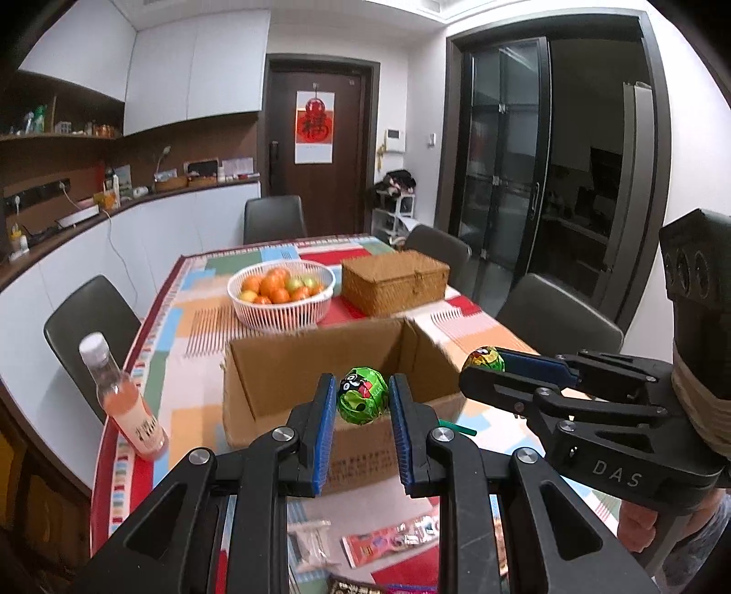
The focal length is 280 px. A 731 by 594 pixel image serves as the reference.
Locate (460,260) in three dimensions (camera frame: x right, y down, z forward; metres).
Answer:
(0.316, -0.163, 0.854)

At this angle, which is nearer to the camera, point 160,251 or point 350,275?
point 350,275

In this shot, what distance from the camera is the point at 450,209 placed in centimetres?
193.8

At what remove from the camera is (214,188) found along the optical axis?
1.579 m

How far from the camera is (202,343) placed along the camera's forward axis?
526 mm

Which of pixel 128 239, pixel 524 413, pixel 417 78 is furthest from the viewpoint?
pixel 417 78

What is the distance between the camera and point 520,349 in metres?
0.557

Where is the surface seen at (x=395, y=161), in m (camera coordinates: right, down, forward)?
(0.298, -1.343, 2.256)

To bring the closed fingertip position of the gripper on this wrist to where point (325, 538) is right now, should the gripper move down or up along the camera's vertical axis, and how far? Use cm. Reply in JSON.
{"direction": "down", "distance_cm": 20.5}

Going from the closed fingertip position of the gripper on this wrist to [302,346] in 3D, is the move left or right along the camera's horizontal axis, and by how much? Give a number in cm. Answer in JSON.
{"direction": "left", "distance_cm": 7.3}

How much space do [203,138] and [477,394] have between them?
2.310m

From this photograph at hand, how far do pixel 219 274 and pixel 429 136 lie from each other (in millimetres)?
1875

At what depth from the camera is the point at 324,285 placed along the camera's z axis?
707 millimetres

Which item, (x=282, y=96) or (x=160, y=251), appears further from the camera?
(x=282, y=96)

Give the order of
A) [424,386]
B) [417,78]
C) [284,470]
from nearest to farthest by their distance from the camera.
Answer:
1. [284,470]
2. [424,386]
3. [417,78]

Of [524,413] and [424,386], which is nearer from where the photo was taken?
[524,413]

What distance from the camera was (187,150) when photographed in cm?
154.3

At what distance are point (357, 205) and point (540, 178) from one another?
170.8cm

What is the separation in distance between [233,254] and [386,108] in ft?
6.368

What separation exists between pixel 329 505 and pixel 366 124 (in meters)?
2.601

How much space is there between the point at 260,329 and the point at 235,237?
1510 mm

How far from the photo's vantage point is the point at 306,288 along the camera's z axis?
632 mm

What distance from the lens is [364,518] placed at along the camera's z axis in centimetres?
26.2

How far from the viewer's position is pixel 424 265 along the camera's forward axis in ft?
2.346

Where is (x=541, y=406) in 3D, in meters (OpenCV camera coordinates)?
(0.078, 0.042, 0.100)

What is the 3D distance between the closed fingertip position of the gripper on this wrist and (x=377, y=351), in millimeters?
251

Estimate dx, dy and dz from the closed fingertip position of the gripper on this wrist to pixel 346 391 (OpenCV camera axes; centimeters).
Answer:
(-0.7, 0.2, -0.7)
